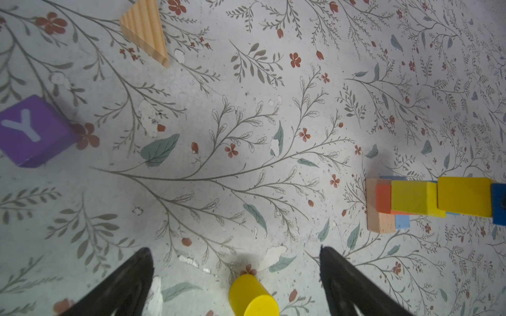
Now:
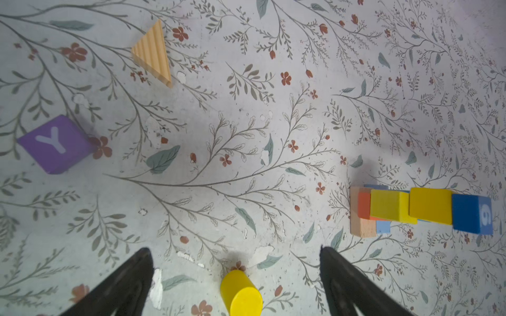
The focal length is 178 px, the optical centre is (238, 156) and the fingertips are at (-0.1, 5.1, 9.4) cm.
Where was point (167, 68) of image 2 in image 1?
[162, 44]
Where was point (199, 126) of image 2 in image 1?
[201, 112]
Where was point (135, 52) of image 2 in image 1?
[125, 23]
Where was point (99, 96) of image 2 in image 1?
[83, 76]
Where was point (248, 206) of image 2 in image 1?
[257, 202]
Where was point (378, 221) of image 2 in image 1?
[397, 216]
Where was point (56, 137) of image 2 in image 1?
[27, 121]
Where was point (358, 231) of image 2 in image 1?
[376, 226]
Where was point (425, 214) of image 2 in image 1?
[455, 206]
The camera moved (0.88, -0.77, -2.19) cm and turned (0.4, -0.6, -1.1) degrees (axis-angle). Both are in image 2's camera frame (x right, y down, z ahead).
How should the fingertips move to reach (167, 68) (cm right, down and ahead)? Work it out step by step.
Same point in image 1: (162, 44)
Lens distortion: small
Without the rotation = (162, 44) rotated by (-0.4, 0.6, 1.1) degrees = (167, 45)
Parallax in y = 45 - 68 = -23 px
Pixels from centre = 45 - 156 = -111 px
Depth = (focal length · move down - pixels from centre · move ahead) / parallax = (178 · (-0.77) - (-111) · (-2.19)) / (-23) = (-137.06 - 243.09) / (-23) = -380.15 / (-23) = 16.5 cm
Right of the camera ≈ -6.6 cm
Down from the camera ≈ -7.6 cm
From the fingertips = (right, down, depth) - fingertips = (-6.6, -7.6, 16.5) - (-0.1, 5.1, 9.4) = (-6.5, -12.7, 7.1) cm
Would the fingertips close on that exact spot? no
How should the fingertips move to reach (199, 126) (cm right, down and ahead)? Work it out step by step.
Same point in image 1: (201, 112)
Lens distortion: small
Without the rotation = (201, 112) rotated by (-0.4, 0.6, 1.1) degrees = (204, 113)
Parallax in y = 113 - 126 = -13 px
Pixels from centre = 113 - 156 = -43 px
Depth = (focal length · move down - pixels from centre · move ahead) / parallax = (178 · (-0.77) - (-43) · (-2.19)) / (-13) = (-137.06 - 94.17) / (-13) = -231.23 / (-13) = 17.8 cm
Right of the camera ≈ -3.9 cm
Down from the camera ≈ -2.8 cm
From the fingertips = (right, down, depth) - fingertips = (-3.9, -2.8, 17.8) - (-0.1, 5.1, 9.4) = (-3.8, -7.9, 8.4) cm
Would the fingertips close on that exact spot? no
